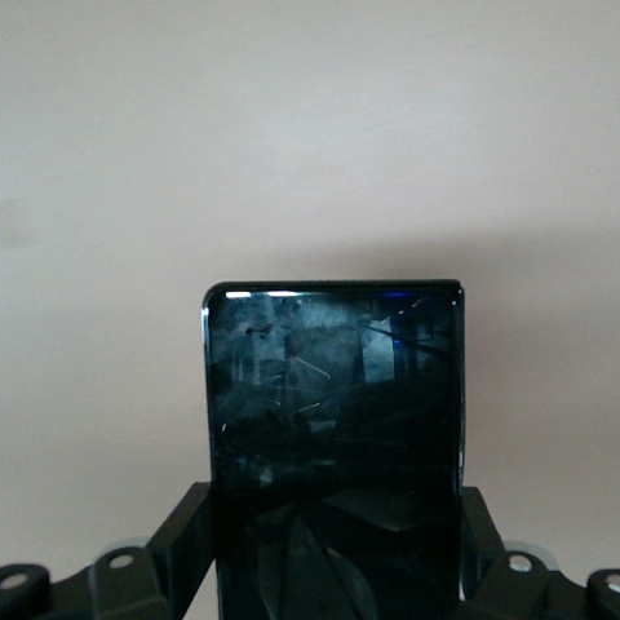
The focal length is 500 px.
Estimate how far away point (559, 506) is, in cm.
34.4
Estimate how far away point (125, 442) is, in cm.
34.9
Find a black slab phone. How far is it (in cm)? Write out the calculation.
Pixel: (335, 377)
Edge pixels: (211, 450), (461, 450)
Size in the image = 461 − 211 = 250 px
Physical size ≈ 6.9 cm
Distance from the camera = focal length × physical size / size in the image = 500 × 6.9 / 250 = 13.8 cm
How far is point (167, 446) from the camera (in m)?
0.348
